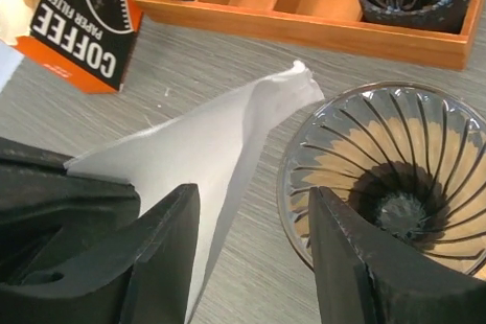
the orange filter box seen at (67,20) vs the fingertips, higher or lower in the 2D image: higher
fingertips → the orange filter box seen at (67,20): 37.5 cm
